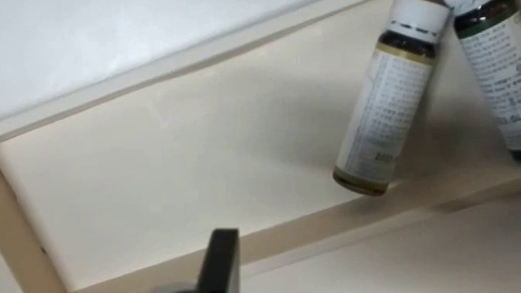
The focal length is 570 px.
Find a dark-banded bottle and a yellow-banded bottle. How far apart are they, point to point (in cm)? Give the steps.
Dark-banded bottle: at (514, 77), depth: about 21.2 cm
Yellow-banded bottle: at (385, 108), depth: about 22.2 cm
Difference in the image plane: about 4.7 cm
Depth difference = 22.2 - 21.2 = 1.0 cm
Distance = sqrt(difference in the image plane^2 + depth difference^2) = sqrt(4.7^2 + 1.0^2) = 4.8 cm
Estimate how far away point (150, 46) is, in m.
0.241
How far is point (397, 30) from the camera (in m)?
0.216
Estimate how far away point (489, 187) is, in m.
0.235
